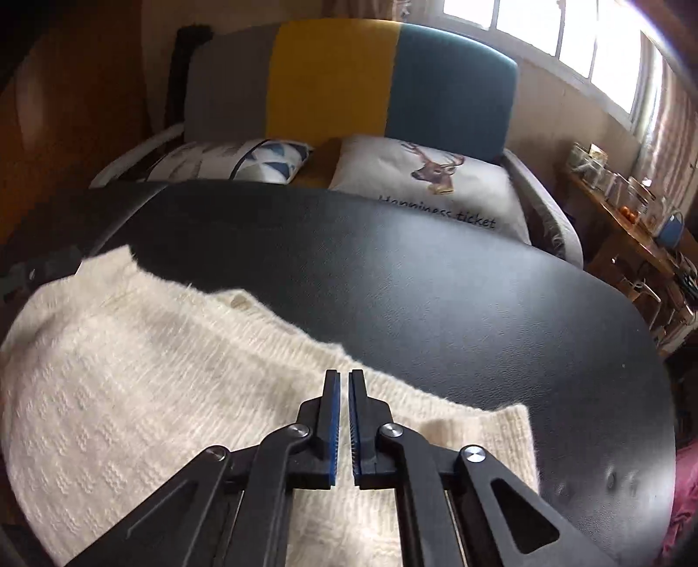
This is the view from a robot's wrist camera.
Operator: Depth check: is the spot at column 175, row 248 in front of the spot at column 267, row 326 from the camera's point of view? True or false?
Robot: False
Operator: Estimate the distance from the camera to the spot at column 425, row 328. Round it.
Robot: 20 centimeters
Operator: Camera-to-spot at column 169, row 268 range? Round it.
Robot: 22 centimeters
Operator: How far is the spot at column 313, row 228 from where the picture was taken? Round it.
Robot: 27 centimeters
